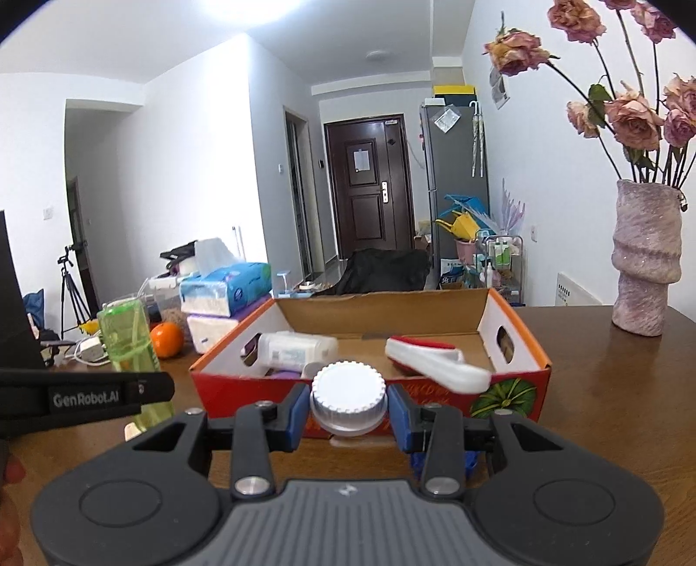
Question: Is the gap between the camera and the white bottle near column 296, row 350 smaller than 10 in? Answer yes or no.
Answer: No

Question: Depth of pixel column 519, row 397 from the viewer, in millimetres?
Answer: 232 mm

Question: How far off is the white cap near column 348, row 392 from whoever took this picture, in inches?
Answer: 5.4 in

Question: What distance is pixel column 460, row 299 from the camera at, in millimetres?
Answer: 437 mm

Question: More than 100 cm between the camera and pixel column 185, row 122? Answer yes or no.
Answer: Yes

